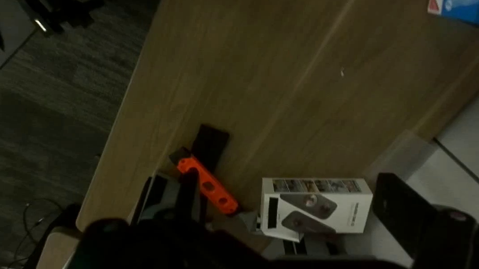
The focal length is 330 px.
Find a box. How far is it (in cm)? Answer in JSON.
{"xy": [309, 205], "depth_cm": 72.3}
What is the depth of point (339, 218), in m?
0.737
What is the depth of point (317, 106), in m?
0.668
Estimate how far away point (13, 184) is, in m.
1.702
